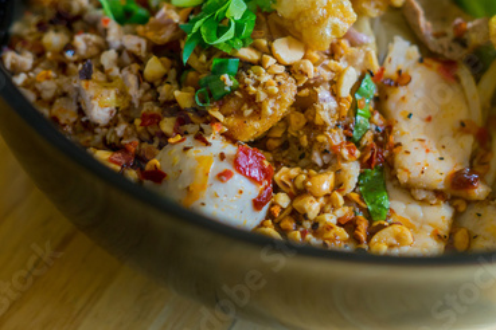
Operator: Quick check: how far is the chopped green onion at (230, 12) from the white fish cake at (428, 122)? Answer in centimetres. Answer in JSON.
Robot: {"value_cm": 6.4}
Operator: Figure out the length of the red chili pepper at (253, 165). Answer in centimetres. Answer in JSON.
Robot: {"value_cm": 1.2}
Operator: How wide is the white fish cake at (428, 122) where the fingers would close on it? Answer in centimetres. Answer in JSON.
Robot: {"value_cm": 2.1}
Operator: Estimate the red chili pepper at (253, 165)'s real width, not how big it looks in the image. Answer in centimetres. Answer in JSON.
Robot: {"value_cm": 0.7}
